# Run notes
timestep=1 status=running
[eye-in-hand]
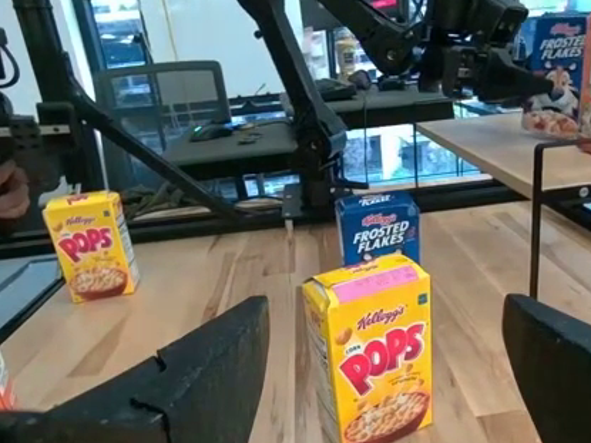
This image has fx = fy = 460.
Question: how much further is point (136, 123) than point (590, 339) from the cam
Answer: 167.9 cm

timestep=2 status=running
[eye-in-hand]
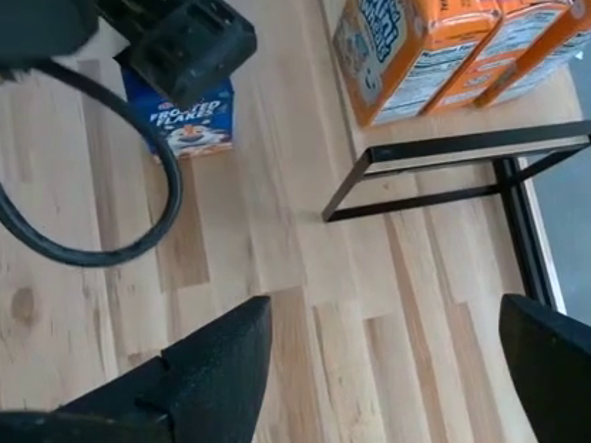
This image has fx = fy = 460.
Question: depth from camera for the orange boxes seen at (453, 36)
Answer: 22.2 cm

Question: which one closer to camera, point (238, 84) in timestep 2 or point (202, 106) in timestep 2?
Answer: Point (202, 106) in timestep 2

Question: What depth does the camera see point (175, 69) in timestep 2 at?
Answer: 22.4 cm

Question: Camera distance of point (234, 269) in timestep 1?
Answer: 63.1 cm

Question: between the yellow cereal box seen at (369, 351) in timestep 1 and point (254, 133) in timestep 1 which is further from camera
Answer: Point (254, 133) in timestep 1

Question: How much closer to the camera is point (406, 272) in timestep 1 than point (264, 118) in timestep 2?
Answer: 19.7 cm

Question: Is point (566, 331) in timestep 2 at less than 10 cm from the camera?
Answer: Yes

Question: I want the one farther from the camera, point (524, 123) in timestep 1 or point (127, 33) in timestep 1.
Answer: Point (127, 33) in timestep 1

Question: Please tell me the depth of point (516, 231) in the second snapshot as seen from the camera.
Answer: 48.0 cm

